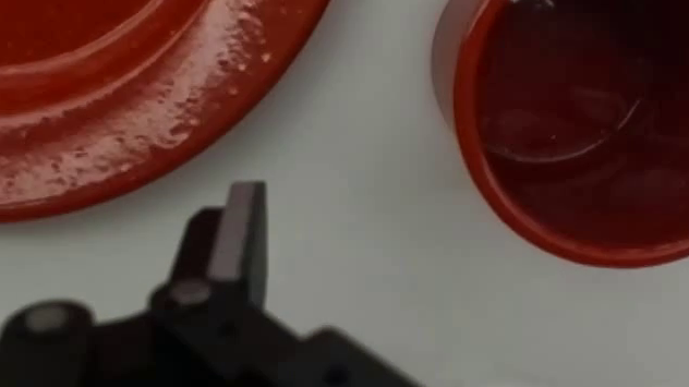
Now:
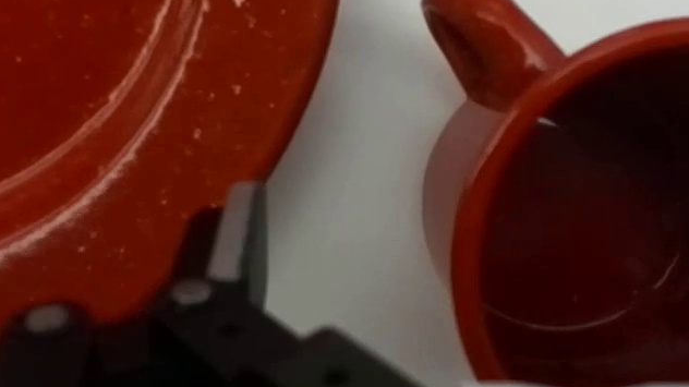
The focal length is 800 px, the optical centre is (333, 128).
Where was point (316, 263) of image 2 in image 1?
[345, 110]
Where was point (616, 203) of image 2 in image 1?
[590, 60]
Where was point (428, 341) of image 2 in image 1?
[436, 173]
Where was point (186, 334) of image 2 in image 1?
on the gripper
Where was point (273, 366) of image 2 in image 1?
on the gripper
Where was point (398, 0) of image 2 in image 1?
out of view
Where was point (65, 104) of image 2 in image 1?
out of view
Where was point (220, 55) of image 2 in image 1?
out of view
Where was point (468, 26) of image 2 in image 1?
out of view
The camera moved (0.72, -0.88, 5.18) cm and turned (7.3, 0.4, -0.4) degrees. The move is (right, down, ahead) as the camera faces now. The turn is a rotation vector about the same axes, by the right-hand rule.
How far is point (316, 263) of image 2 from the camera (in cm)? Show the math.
Same point in image 1: (345, 110)
Lens distortion: small
With the camera's turn undone = (345, 110) rotated by (-7.3, -0.4, 0.4) degrees = (339, 212)
Shift in y = 212 - 263 = -51 px
Pixels from centre = 212 - 128 = 84 px
Depth = (focal length * move down - pixels from centre * move ahead) / shift = (800 * (-0.88) - 84 * 5.18) / (-51) = (-704 - 435.12) / (-51) = -1139.12 / (-51) = 22.3 cm
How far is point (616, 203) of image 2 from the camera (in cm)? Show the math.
Same point in image 1: (590, 60)
Lens distortion: small
With the camera's turn undone = (590, 60) rotated by (-7.3, -0.4, 0.4) degrees = (583, 164)
Shift in y = 164 - 203 = -39 px
Pixels from centre = 164 - 128 = 36 px
Depth = (focal length * move down - pixels from centre * move ahead) / shift = (800 * (-0.88) - 36 * 5.18) / (-39) = (-704 - 186.48) / (-39) = -890.48 / (-39) = 22.8 cm
